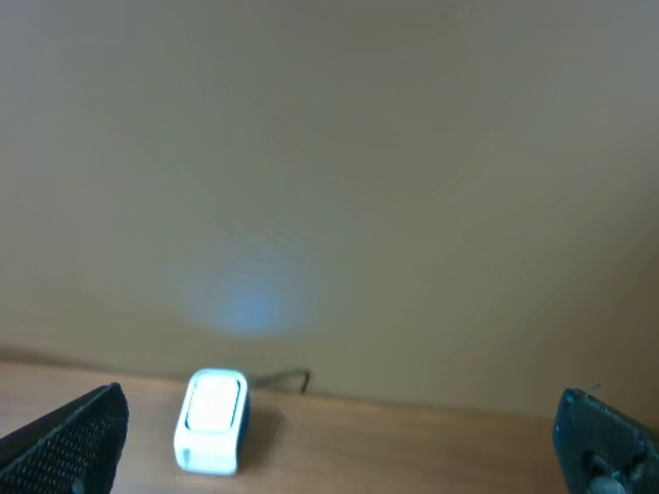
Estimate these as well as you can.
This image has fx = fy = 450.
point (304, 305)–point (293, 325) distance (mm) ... 47
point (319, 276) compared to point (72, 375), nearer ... point (319, 276)
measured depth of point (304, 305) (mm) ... 660
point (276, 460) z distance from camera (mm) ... 664
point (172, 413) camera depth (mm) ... 738
